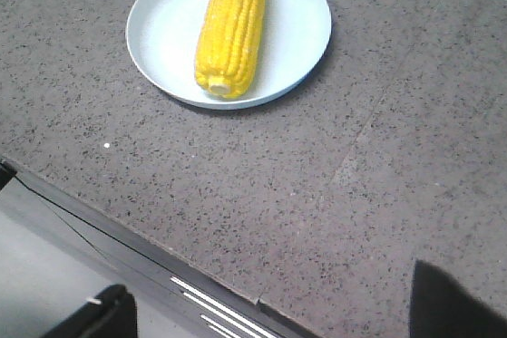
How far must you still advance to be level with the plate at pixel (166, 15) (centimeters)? 36.4
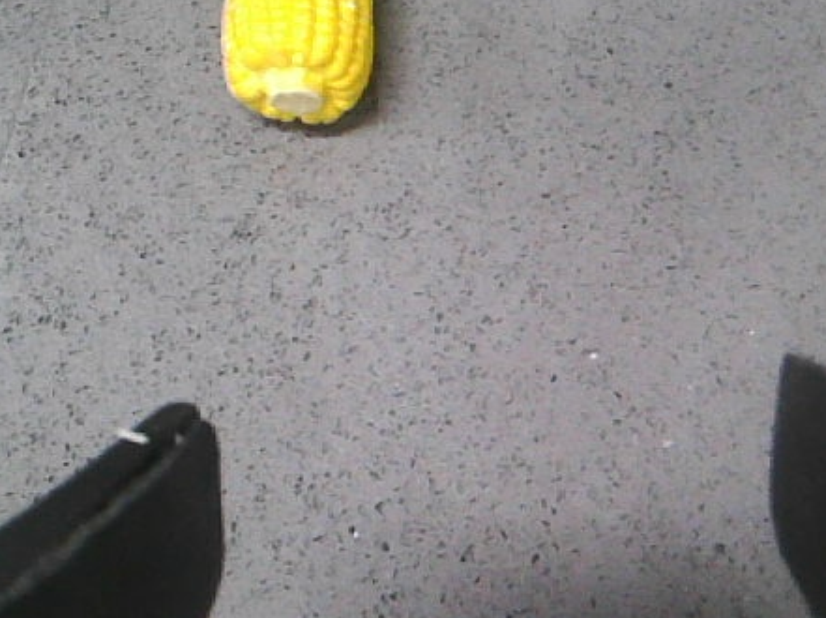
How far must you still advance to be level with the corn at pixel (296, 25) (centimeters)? 20.7
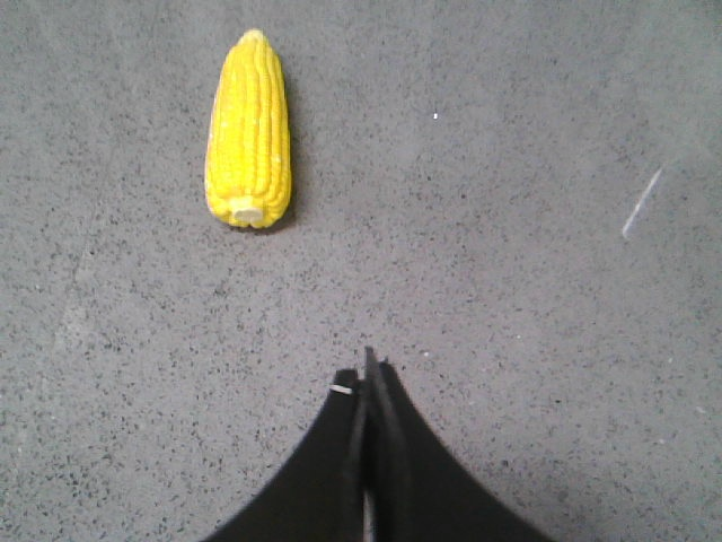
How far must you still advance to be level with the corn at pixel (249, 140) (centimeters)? 23.7
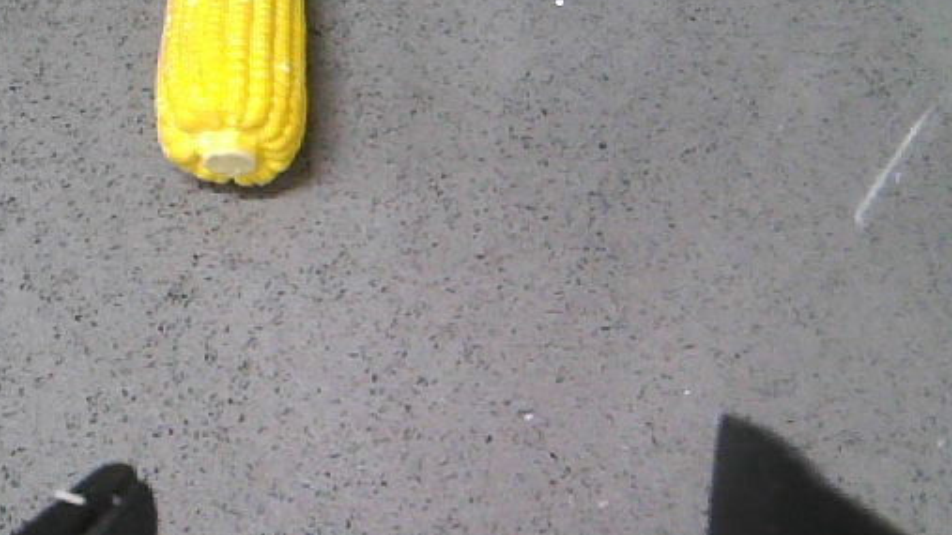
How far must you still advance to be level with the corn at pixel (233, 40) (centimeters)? 22.3
